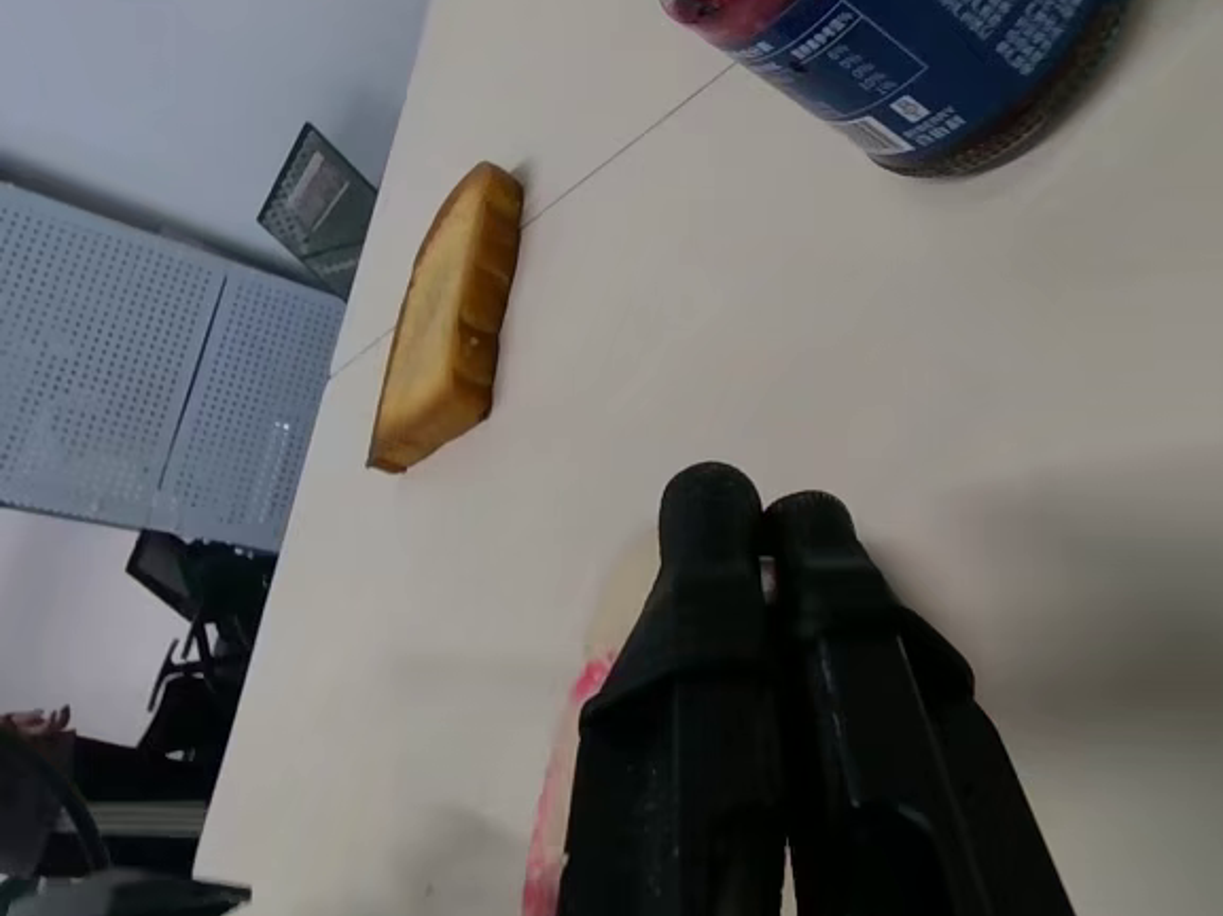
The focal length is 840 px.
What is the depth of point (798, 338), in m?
0.190
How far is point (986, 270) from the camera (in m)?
0.151
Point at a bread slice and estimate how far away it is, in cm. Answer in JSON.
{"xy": [446, 350], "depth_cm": 35.3}
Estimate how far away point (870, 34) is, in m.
0.130
